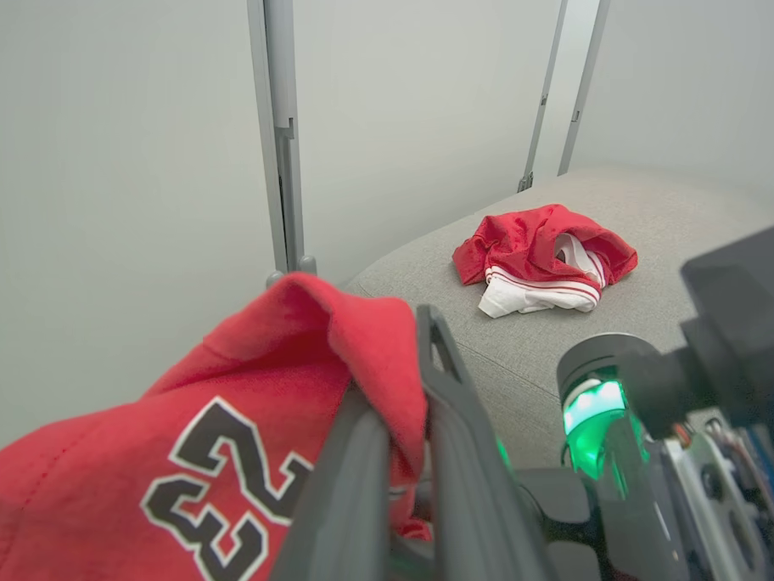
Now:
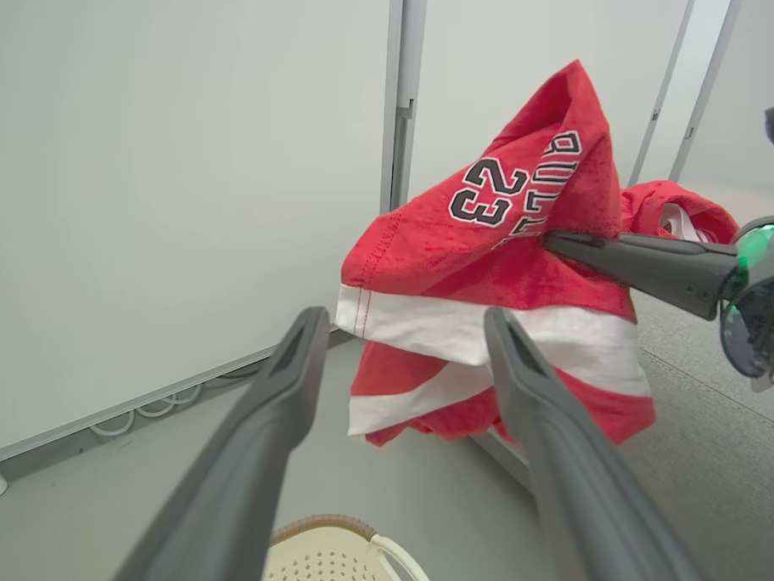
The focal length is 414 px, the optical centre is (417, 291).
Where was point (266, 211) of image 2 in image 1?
[132, 264]
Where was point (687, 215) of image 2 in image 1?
[579, 241]
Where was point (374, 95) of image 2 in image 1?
[245, 117]
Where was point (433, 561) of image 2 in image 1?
out of view
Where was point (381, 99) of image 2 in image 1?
[254, 118]
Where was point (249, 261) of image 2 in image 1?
[121, 323]
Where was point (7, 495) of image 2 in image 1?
out of view
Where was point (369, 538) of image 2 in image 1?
out of view
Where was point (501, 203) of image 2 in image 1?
moved
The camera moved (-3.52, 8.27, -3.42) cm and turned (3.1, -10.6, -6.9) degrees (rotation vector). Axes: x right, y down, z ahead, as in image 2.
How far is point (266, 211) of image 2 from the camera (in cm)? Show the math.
Match in image 1: (132, 264)
Lens distortion: small
Without the rotation = (132, 264) rotated by (-3.1, 10.6, 6.9) degrees = (237, 262)
Disparity in y = 262 − 211 = 51 px
Pixels from centre = 262 − 291 = -29 px
Depth = (focal length × move down − pixels from centre × move ahead) / disparity = (414 × 8.27 − (-29) × (-3.42)) / 51 = (3423.78 − 99.18) / 51 = 3324.6 / 51 = 65.2 cm
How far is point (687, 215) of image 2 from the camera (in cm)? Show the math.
Match in image 1: (579, 241)
Lens distortion: small
Without the rotation = (579, 241) rotated by (-3.1, 10.6, 6.9) degrees = (678, 286)
Disparity in y = 286 − 215 = 71 px
Pixels from centre = 286 − 291 = -5 px
Depth = (focal length × move down − pixels from centre × move ahead) / disparity = (414 × 8.27 − (-5) × (-3.42)) / 71 = (3423.78 − 17.1) / 71 = 3406.68 / 71 = 48.0 cm
